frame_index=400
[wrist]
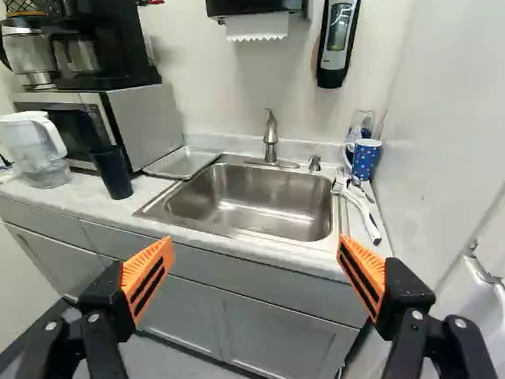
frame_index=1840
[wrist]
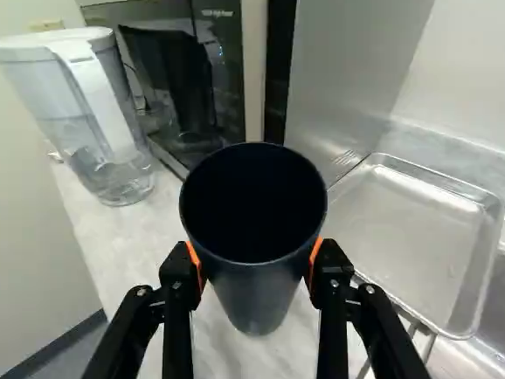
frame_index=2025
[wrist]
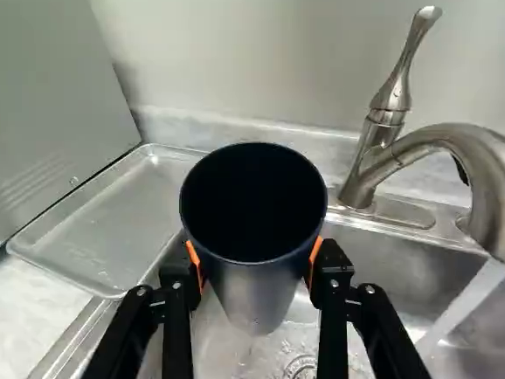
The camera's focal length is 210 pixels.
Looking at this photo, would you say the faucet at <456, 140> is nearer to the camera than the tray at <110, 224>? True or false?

true

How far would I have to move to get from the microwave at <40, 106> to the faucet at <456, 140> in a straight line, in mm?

That's roughly 499 millimetres.

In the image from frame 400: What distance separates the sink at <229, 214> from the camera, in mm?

Looks like 916 millimetres.

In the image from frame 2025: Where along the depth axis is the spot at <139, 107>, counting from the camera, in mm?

Looks like 501 millimetres.

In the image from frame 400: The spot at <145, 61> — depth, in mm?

Its depth is about 835 millimetres.

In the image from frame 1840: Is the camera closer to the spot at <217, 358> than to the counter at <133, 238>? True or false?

true

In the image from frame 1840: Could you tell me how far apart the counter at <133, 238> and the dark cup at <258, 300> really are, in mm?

That's roughly 288 millimetres.

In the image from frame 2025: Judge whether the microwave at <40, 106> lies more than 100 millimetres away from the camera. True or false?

true

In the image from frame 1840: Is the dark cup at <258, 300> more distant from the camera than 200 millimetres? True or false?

false

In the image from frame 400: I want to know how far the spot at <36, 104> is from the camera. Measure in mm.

Approximately 752 millimetres.

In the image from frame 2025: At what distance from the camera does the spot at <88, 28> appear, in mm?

It's 343 millimetres away.

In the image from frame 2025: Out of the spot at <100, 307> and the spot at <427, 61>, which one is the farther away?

The spot at <427, 61> is further away.

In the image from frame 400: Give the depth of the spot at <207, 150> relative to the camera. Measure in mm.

It's 1025 millimetres away.

